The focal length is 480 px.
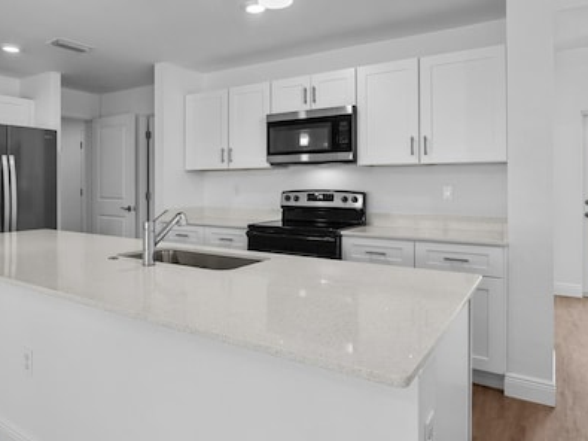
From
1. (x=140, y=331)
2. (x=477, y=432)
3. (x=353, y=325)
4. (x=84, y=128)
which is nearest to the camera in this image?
(x=353, y=325)

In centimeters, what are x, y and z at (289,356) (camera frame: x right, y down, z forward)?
(-1, 29, 106)

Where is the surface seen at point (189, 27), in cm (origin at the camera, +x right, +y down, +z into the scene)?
(-79, -146, 351)

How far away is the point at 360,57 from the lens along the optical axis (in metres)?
4.21

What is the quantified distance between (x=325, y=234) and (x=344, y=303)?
2.11 m

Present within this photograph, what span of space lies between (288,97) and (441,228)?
5.32 ft

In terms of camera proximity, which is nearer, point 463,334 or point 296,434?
point 296,434

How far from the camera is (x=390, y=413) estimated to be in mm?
1222

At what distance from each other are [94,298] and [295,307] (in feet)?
2.03

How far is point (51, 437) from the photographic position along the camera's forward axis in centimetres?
197

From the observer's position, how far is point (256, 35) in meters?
3.77

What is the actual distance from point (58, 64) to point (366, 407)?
439cm

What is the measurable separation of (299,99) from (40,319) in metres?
2.79

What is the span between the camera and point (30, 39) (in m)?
3.53

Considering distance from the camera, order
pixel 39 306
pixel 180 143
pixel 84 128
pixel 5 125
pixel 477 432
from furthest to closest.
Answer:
pixel 84 128 → pixel 180 143 → pixel 5 125 → pixel 477 432 → pixel 39 306

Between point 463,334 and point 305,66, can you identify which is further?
point 305,66

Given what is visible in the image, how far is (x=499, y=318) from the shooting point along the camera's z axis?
3.15 metres

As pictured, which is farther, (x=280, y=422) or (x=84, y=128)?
(x=84, y=128)

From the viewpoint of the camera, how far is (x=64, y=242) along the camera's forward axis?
8.68 ft

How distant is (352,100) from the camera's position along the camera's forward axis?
3876 millimetres

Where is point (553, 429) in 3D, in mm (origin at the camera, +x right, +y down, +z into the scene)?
(1288, 1054, 2719)

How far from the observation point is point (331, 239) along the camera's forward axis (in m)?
3.57

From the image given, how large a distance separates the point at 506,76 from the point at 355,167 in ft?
4.70
